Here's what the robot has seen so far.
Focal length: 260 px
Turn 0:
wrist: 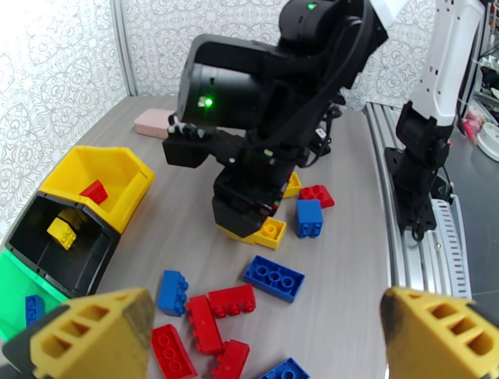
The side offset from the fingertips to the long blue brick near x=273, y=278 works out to 0.5 inches to the right.
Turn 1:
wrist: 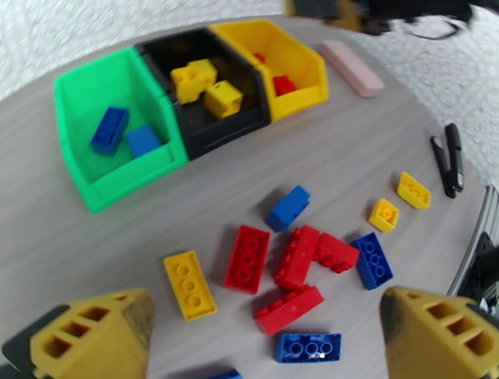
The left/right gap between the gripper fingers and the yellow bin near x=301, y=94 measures 2.2 inches to the right.
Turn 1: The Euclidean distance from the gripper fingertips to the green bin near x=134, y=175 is 8.0 inches.
